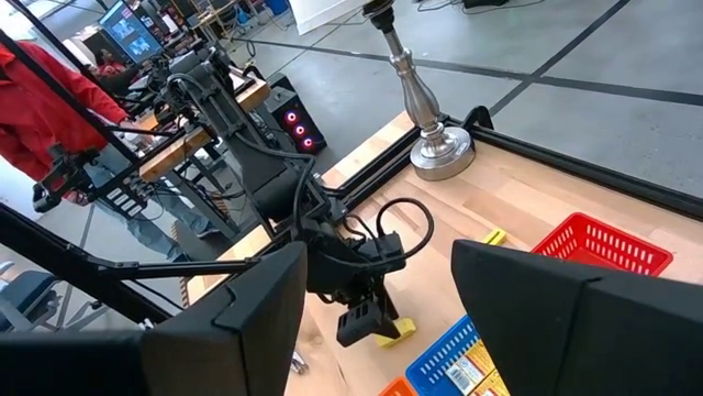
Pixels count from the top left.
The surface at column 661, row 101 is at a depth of 1.7 m.
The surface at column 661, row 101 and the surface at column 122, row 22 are 3.6 m apart.
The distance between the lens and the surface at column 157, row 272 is 0.6 m.
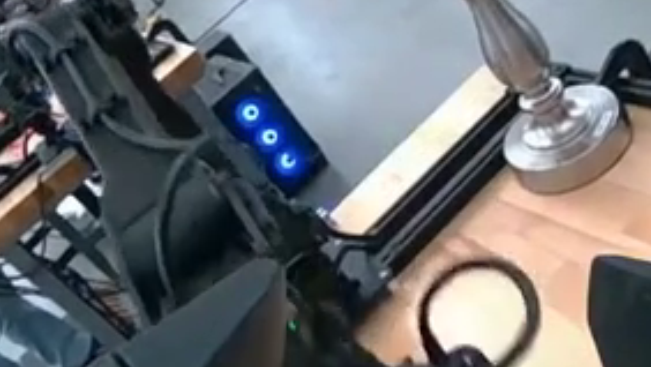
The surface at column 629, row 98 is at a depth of 0.8 m.
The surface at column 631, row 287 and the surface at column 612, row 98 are 0.7 m apart.
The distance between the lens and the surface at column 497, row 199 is 0.8 m.
